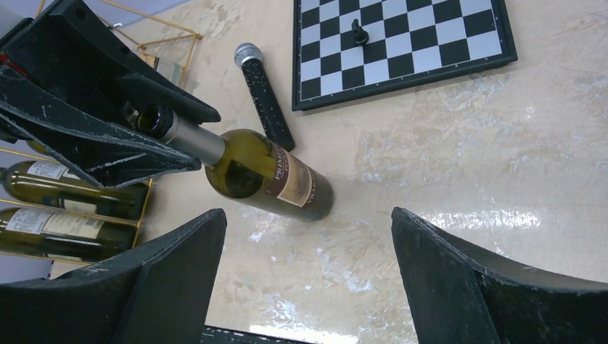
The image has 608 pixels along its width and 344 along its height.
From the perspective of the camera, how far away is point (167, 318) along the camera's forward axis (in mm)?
89

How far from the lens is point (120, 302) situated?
2.64 inches

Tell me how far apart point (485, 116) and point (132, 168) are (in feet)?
1.332

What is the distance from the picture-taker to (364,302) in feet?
1.325

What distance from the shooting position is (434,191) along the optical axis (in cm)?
40.4

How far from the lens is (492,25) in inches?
16.14

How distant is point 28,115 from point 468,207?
0.418m

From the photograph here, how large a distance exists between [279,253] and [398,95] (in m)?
0.295

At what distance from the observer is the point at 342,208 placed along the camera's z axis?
452 mm

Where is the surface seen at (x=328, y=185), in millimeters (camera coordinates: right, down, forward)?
(35, 19, 453)

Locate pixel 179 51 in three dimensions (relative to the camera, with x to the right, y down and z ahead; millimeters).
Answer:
(-285, -275, 727)

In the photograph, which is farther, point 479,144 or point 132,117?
point 479,144

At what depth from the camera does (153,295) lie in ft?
0.266

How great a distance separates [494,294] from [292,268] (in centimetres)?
41.4

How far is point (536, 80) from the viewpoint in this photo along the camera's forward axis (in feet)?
1.270

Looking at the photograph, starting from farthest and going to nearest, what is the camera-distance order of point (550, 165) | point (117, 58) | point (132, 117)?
point (550, 165), point (132, 117), point (117, 58)

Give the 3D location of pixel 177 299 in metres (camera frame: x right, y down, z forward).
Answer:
(-0.039, 0.039, 0.096)

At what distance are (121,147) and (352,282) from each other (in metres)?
0.320

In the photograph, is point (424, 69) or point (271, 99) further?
point (271, 99)

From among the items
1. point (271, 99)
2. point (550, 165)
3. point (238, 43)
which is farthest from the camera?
point (238, 43)

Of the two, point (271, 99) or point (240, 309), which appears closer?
point (240, 309)

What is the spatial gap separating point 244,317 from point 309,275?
4.91 inches

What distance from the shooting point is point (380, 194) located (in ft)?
1.424
